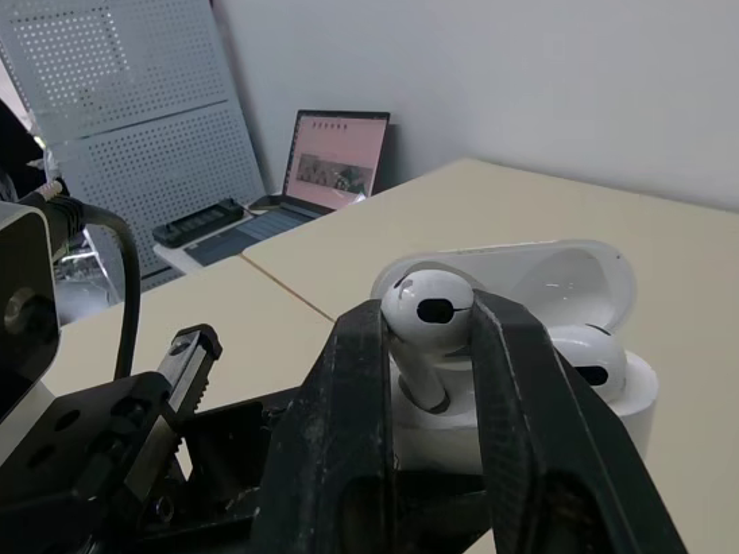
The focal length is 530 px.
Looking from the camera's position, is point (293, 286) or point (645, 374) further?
point (293, 286)

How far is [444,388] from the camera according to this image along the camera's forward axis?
0.325 ft

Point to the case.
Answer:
(616, 407)

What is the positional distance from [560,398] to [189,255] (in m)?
1.061

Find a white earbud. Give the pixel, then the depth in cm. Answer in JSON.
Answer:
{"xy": [428, 306], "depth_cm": 9.2}

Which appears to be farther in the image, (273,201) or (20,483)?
(273,201)

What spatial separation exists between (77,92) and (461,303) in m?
1.302

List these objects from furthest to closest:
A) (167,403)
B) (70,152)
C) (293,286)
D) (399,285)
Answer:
(70,152) → (293,286) → (167,403) → (399,285)

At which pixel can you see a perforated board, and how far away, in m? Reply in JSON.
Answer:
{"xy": [99, 85], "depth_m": 1.156}

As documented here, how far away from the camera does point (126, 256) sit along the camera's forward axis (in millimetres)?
182

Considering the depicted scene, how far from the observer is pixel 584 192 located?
2.128 feet

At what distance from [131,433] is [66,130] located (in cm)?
125.8

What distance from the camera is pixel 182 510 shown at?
0.426ft

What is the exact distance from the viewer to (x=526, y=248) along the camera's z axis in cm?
11.3

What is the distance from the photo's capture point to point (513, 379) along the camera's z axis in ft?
0.226

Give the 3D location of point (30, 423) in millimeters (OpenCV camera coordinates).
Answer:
(-76, 33, 120)

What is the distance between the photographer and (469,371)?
0.097 m

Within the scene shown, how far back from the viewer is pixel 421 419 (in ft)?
0.333

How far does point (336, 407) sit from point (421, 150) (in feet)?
2.918

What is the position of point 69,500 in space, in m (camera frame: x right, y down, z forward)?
(-0.056, 0.042, 0.099)
